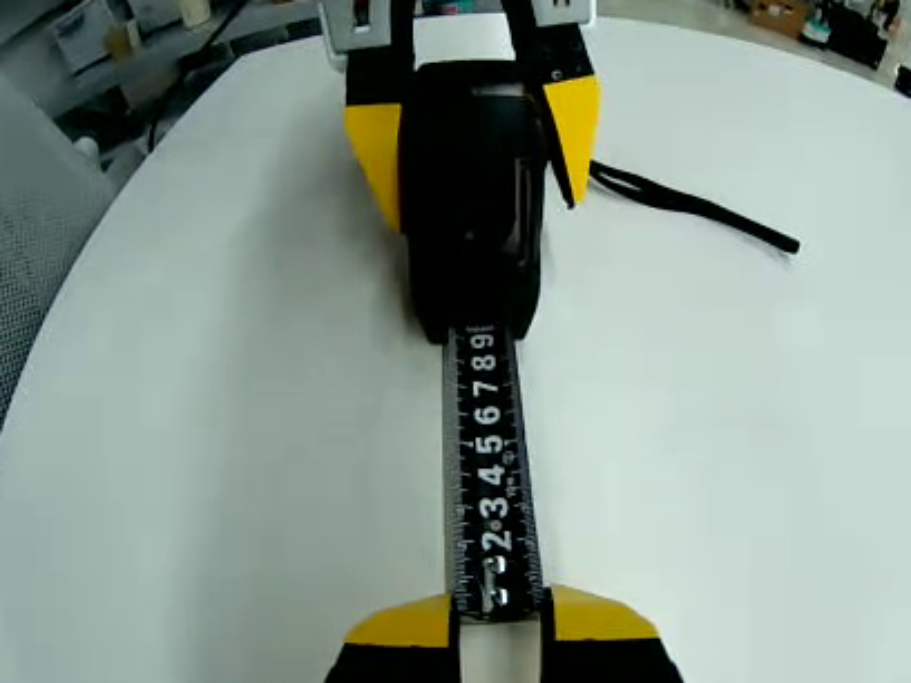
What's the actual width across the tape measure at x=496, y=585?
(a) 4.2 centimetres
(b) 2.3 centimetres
b
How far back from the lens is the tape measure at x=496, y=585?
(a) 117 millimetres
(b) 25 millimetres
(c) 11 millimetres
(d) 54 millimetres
a
